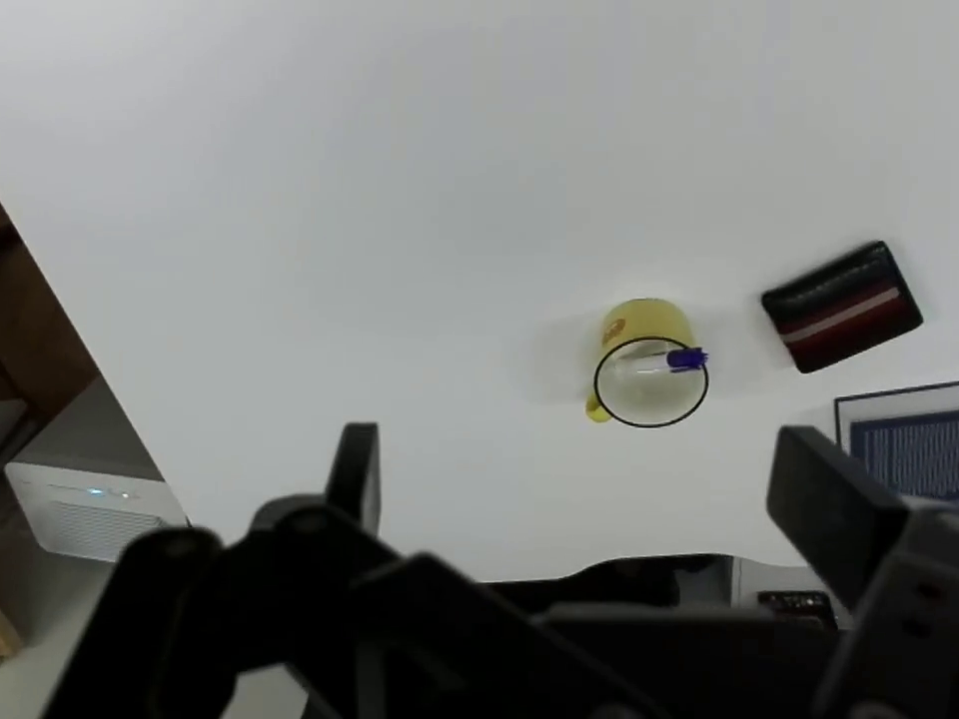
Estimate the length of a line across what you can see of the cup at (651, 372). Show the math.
Physical size ≈ 12.0 cm
Edges: (640, 427), (666, 300)
Size in the image = √((666 - 640)² + (427 - 300)²) = 130 px
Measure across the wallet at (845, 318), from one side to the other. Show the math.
Physical size ≈ 8.5 cm
Edges: (821, 267), (861, 351)
Size in the image = √((861 - 821)² + (351 - 267)²) = 93 px
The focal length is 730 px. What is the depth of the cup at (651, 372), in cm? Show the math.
Distance = focal length · physical size / size in the image = 730 · 12.0 / 130 = 67.4 cm
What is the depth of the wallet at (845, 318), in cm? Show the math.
Distance = focal length · physical size / size in the image = 730 · 8.5 / 93 = 66.7 cm
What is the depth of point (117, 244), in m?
0.760
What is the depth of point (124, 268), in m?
0.776
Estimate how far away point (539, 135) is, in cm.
62.6
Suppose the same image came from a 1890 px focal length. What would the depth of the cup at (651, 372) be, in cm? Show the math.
Distance = focal length · physical size / size in the image = 1890 · 12.0 / 130 = 174.5 cm
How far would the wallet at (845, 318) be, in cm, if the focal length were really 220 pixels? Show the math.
Distance = focal length · physical size / size in the image = 220 · 8.5 / 93 = 20.1 cm
